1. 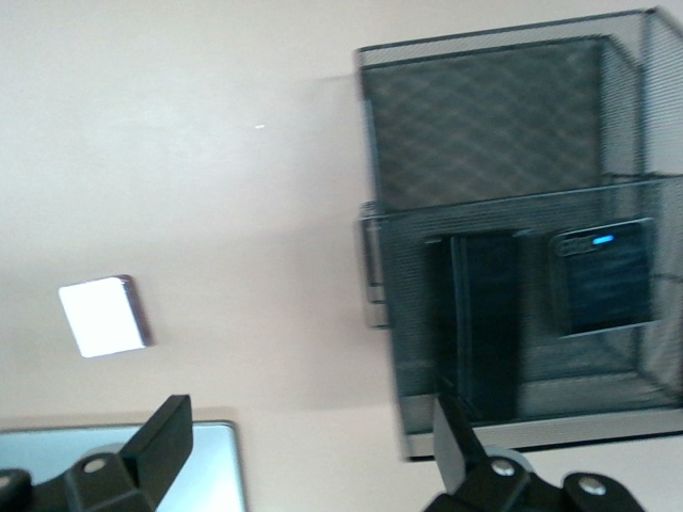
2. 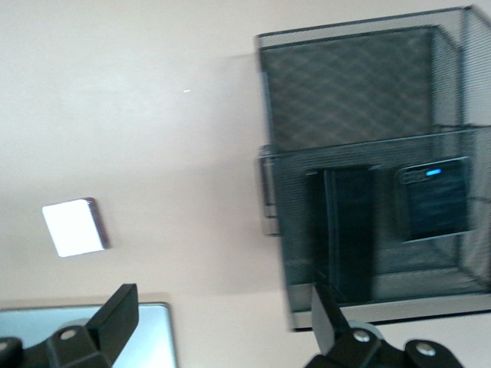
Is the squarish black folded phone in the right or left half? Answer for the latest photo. Right.
